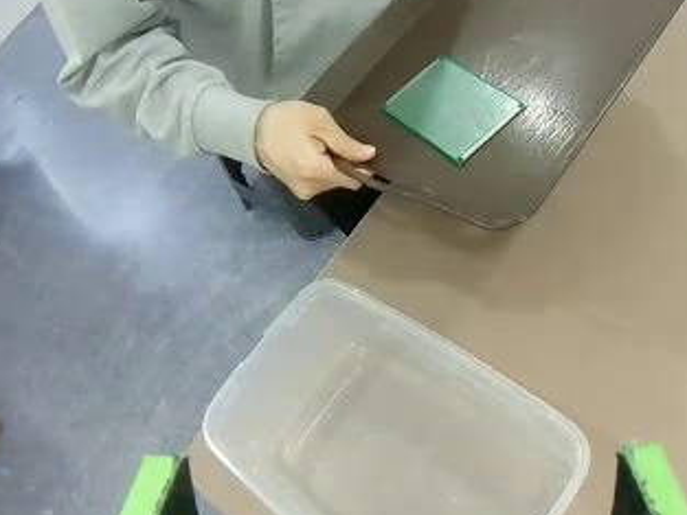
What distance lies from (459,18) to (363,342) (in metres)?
0.351

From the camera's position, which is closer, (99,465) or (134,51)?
(134,51)

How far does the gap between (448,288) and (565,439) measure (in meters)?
0.254

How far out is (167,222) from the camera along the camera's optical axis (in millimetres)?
2287

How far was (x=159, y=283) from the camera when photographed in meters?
2.184

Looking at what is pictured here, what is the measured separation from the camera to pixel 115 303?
7.235 ft

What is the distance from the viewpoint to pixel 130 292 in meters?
2.208

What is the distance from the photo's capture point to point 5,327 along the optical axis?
232.6 cm

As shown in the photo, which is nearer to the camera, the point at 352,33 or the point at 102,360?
the point at 352,33

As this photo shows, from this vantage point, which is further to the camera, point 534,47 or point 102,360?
point 102,360

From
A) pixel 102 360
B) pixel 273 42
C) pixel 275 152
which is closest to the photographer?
pixel 275 152

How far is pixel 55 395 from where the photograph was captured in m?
2.122

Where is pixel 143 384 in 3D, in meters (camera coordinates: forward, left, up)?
(2.030, 0.528, -0.336)

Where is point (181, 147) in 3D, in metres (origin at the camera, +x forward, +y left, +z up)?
(0.777, 0.163, 0.109)

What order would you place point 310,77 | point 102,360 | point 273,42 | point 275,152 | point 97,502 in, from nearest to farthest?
point 275,152 → point 273,42 → point 310,77 → point 97,502 → point 102,360

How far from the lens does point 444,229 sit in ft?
2.876

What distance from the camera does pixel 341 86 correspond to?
2.572ft

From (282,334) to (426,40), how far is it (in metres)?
0.333

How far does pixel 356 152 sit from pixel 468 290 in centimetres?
22.0

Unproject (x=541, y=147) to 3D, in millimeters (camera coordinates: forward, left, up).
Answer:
(663, -170, 94)

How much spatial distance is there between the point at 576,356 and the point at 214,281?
1.489 meters

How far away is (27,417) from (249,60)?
1643mm

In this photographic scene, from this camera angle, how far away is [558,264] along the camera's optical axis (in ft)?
2.635
